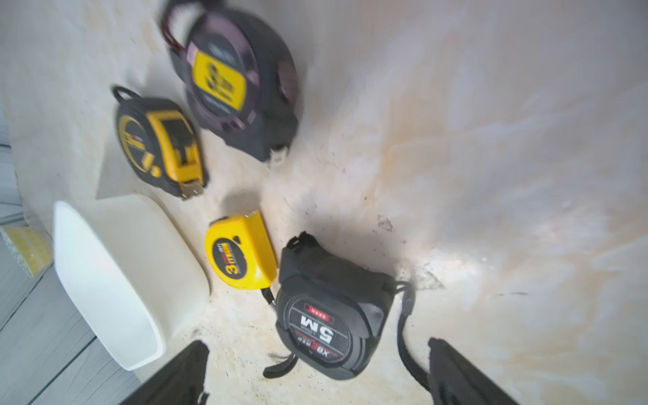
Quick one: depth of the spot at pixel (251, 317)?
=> ~24.3 centimetres.
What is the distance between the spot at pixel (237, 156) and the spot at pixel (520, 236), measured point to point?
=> ~17.8 centimetres.
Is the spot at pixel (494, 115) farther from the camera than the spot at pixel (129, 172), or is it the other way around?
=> The spot at pixel (129, 172).
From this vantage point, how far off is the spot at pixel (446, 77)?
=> ~9.6 centimetres.
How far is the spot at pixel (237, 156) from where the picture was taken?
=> ~17.5 centimetres.
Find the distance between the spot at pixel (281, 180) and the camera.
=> ~16.1 centimetres.
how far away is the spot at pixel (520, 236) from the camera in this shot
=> ~10.4 centimetres.
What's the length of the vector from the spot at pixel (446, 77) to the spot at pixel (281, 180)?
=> ~10.8 centimetres.
